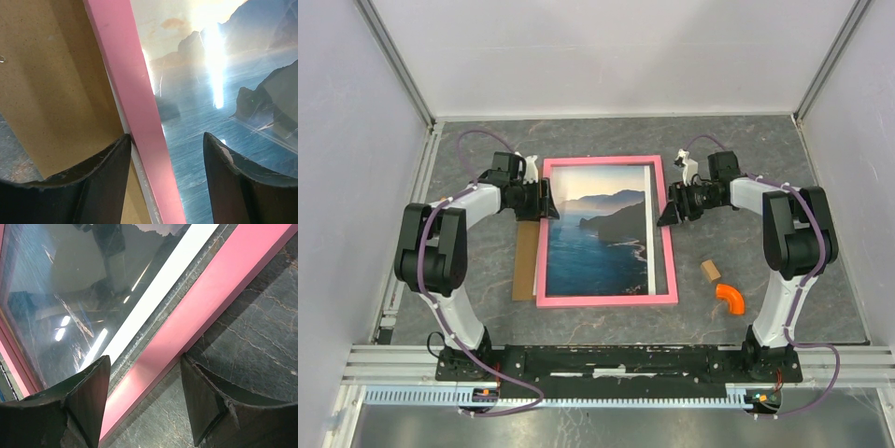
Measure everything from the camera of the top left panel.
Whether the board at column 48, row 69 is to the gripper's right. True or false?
False.
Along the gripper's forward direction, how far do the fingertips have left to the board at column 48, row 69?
Approx. 1.3 centimeters.
